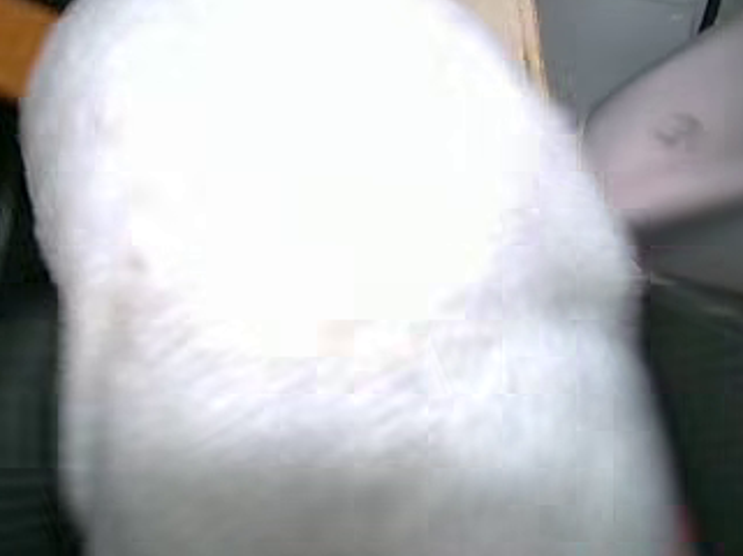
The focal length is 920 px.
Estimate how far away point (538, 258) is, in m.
0.08
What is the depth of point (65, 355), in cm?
7.3
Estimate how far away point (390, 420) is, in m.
0.07
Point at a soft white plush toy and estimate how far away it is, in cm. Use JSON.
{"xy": [364, 469], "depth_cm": 6.4}
